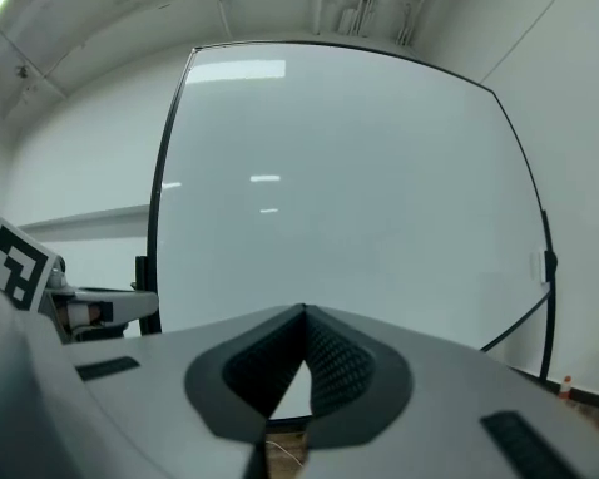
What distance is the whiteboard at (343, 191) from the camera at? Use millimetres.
Roughly 376 millimetres from the viewpoint.

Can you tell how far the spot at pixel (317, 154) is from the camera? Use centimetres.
Close to 37.9 centimetres.

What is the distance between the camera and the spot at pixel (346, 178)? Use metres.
The depth is 0.378 metres.

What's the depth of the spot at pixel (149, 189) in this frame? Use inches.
It's roughly 33.5 inches from the lens.

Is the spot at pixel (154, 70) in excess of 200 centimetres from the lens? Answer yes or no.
No

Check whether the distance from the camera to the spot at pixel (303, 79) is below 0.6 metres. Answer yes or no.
Yes

